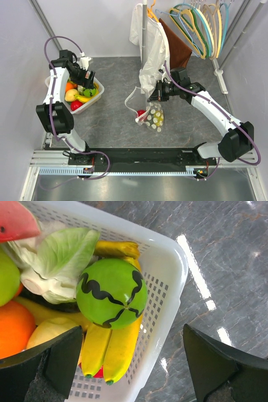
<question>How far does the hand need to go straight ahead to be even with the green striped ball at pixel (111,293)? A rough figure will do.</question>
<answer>The approach depth from the fingertips to the green striped ball at pixel (111,293) is about 0.04 meters.</answer>
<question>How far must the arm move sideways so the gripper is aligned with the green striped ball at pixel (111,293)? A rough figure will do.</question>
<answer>Laterally, the green striped ball at pixel (111,293) lies away from the gripper tips by 0.02 meters to the left.</answer>
